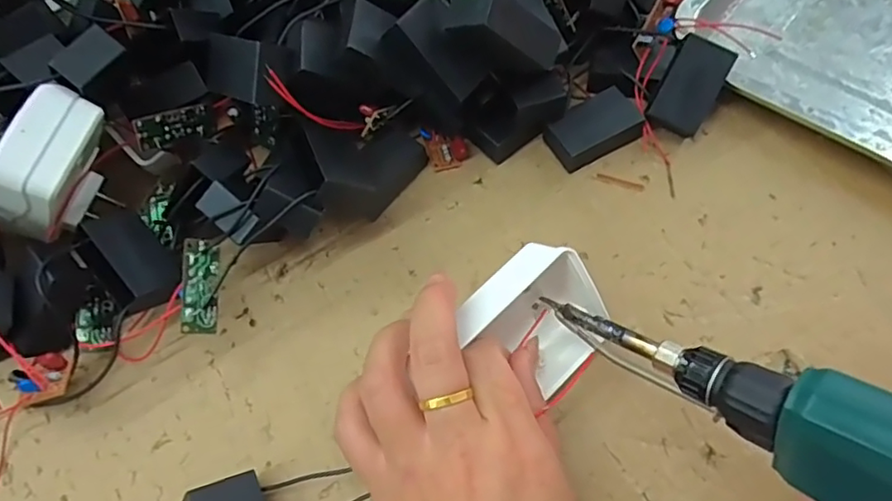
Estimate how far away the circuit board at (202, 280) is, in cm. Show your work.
Edge pixels: (201, 239), (198, 333)
Actual size ≈ 4.4 cm
Size in the image = √((201 − 198)² + (333 − 239)²) = 94 px
Focal length ≈ 580 px
Distance from the camera = focal length × actual size / size in the image = 580 × 4.4 / 94 = 27.1 cm
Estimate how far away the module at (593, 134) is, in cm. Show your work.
Edge pixels: (552, 151), (635, 105)
Actual size ≈ 5.4 cm
Size in the image = √((635 − 552)² + (151 − 105)²) = 95 px
Distance from the camera = focal length × actual size / size in the image = 580 × 5.4 / 95 = 33.0 cm
